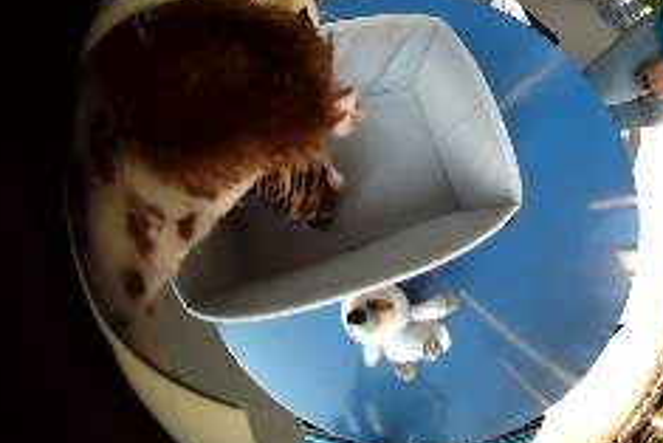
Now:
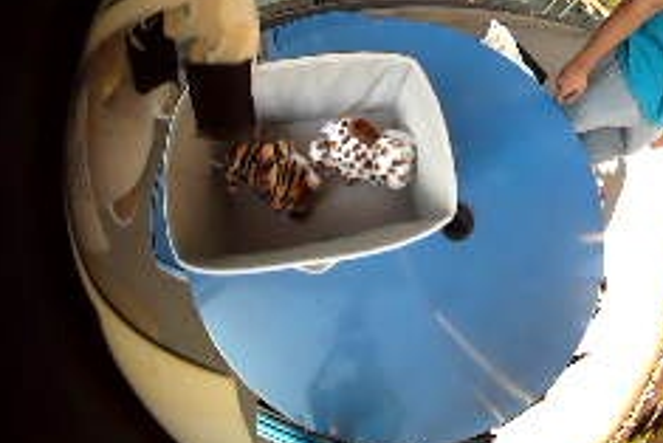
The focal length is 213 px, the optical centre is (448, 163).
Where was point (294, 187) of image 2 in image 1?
[314, 191]
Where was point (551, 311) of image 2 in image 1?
[592, 288]
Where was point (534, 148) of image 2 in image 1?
[563, 118]
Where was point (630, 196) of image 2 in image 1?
[645, 157]
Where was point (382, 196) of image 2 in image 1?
[414, 187]
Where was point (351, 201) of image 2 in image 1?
[379, 198]
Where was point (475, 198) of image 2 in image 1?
hidden
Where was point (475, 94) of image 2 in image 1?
[496, 64]
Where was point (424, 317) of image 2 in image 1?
[472, 313]
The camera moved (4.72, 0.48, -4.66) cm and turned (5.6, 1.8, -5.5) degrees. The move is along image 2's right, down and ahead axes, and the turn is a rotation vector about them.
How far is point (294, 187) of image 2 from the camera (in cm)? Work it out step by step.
Same point in image 1: (314, 191)
Lens distortion: too large to triangulate
Depth by eye ≈ 24.6 cm
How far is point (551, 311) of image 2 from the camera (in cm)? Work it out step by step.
Same point in image 1: (592, 288)
Lens distortion: too large to triangulate
Depth by eye ≈ 41.7 cm
